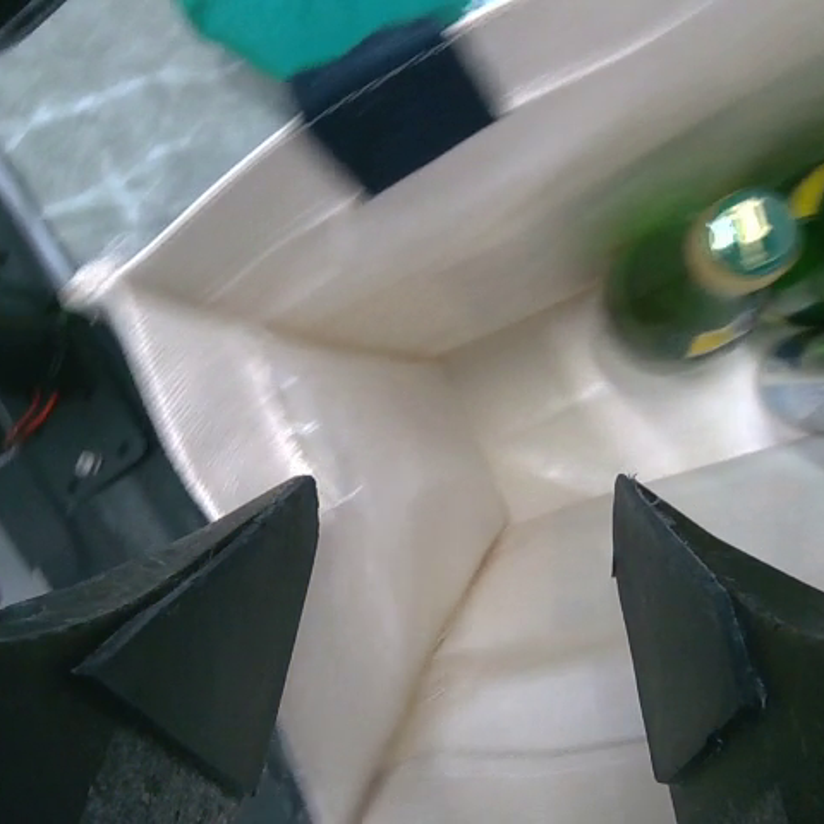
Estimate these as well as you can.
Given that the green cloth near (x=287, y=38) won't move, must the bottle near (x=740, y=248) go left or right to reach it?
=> left
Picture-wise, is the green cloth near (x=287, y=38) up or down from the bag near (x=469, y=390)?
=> up
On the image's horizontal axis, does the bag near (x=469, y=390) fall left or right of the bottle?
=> left
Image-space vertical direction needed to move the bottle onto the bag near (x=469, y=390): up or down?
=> down
